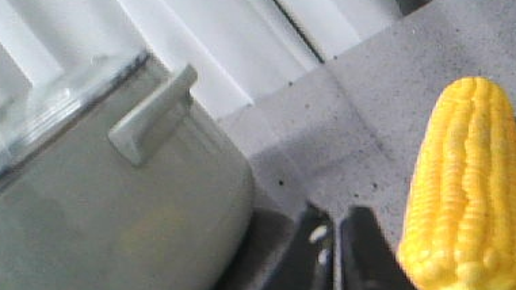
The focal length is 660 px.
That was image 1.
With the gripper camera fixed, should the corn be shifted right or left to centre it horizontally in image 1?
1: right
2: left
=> 2: left
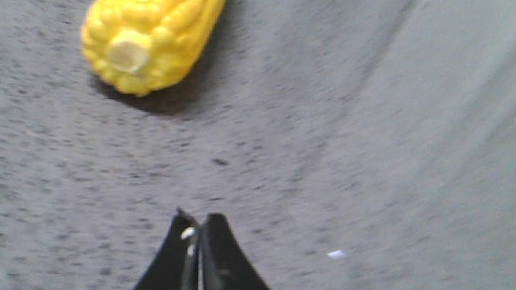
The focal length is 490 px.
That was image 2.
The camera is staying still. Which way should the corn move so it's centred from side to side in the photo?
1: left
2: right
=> 2: right
